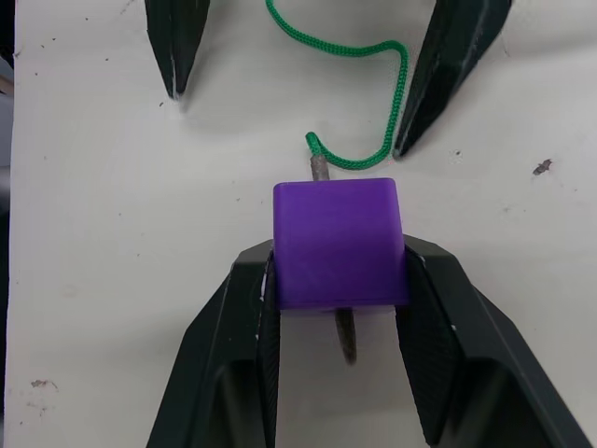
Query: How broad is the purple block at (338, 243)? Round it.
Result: 3cm or so.
